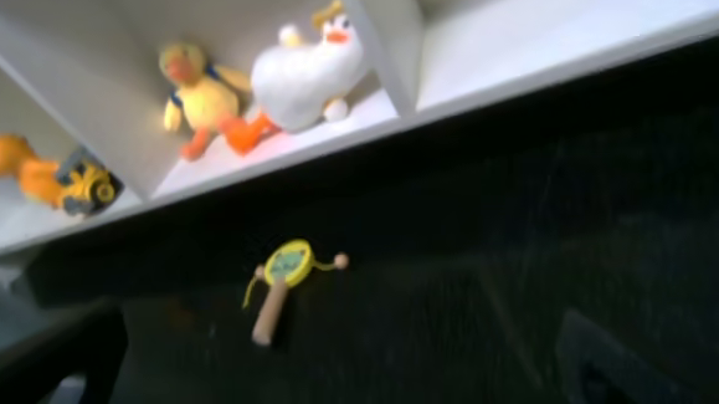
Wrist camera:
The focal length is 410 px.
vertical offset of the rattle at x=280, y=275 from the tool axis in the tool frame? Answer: Move the gripper 16.6 cm down.
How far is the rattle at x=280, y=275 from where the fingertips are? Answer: Around 27.1 cm to the rattle at x=280, y=275.
